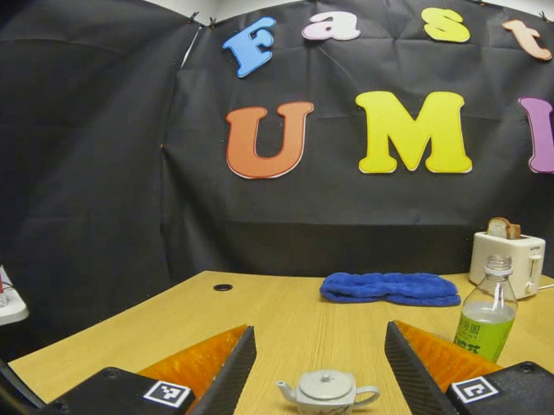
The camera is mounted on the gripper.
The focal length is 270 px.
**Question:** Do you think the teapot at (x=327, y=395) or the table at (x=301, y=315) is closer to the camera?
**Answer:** Going with the teapot.

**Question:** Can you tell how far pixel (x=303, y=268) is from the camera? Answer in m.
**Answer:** Somewhere near 0.744 m.

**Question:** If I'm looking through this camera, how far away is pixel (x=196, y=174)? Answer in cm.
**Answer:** That's 86.8 cm.

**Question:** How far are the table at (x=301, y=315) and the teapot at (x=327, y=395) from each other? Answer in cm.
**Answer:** About 32.7 cm, straight-line.

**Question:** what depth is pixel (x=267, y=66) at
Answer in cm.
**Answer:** Somewhere near 86.3 cm.

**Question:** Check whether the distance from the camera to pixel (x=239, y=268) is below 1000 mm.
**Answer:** Yep.

